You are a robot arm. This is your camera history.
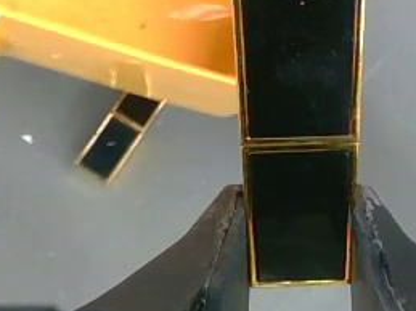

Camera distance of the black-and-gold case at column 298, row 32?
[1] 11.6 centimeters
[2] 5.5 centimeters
[1] 11.6 centimeters
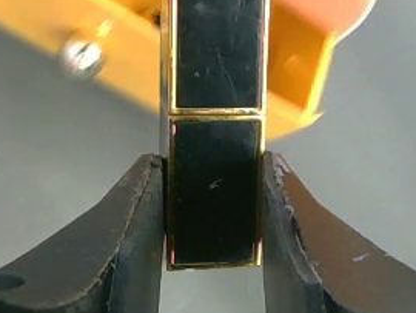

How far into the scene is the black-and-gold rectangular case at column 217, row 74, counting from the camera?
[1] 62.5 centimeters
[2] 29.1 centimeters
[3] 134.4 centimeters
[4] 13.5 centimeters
[4] 13.5 centimeters
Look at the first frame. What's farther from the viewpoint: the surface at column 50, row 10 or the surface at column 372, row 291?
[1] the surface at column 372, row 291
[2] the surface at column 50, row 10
[2] the surface at column 50, row 10
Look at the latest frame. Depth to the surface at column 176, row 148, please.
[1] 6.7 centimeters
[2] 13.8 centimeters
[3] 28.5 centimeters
[2] 13.8 centimeters
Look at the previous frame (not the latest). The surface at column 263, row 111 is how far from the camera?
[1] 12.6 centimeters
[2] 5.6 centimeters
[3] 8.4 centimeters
[1] 12.6 centimeters
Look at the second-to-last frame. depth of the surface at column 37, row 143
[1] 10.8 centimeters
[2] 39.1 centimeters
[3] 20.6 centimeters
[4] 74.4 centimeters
[2] 39.1 centimeters
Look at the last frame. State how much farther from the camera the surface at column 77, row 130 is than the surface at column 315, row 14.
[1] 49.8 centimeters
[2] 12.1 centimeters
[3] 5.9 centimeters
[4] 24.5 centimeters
[2] 12.1 centimeters
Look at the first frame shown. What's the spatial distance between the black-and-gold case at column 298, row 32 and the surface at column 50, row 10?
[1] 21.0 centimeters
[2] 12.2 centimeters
[1] 21.0 centimeters
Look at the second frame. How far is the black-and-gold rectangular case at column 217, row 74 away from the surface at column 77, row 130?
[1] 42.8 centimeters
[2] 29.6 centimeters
[2] 29.6 centimeters
